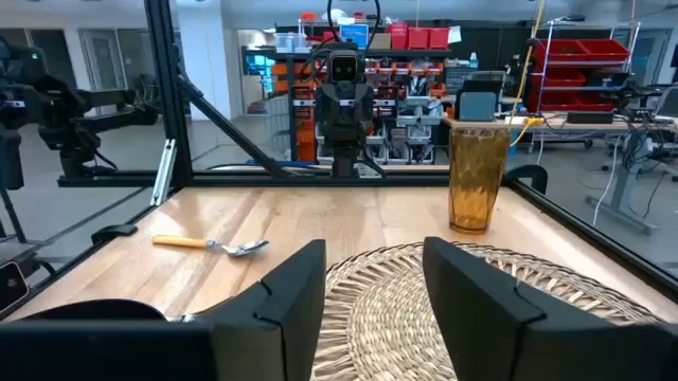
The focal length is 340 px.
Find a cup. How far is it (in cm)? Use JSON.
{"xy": [479, 144], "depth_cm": 49.3}
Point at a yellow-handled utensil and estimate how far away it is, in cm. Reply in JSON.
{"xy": [238, 250], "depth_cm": 47.6}
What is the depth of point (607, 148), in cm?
440.0
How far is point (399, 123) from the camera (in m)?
2.300
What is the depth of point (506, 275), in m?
0.076
